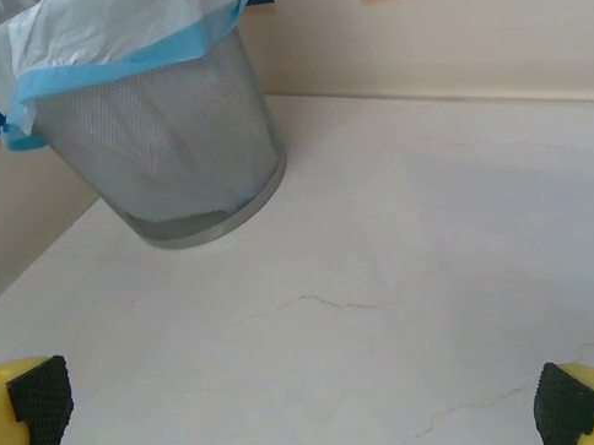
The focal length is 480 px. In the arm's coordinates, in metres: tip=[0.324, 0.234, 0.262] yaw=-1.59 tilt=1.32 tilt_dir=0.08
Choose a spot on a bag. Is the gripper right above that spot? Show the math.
Bag: pixel (113, 3)
Where the gripper would land: below the image
Offset right in the image ≈ -0.141 m
Offset up in the image ≈ 0.313 m
Image right, in the arm's axes = (cos(yaw), sin(yaw)) = (cos(-1.59), sin(-1.59)) = (-0.019, -1.000)
Image up, in the arm's axes = (-sin(yaw), cos(yaw)) = (1.000, -0.019)
Move = offset right · image right + offset up · image up = -0.141 · (-0.019, -1.000) + 0.313 · (1.000, -0.019) = (0.316, 0.135) m
Goal = tip + move = (0.324, 0.234) + (0.316, 0.135) = (0.640, 0.369) m
Length of the move = √(0.316² + 0.135²) = 0.344 m
Lined up (within 0.02 m)? 0.344 ≥ 0.02, so no
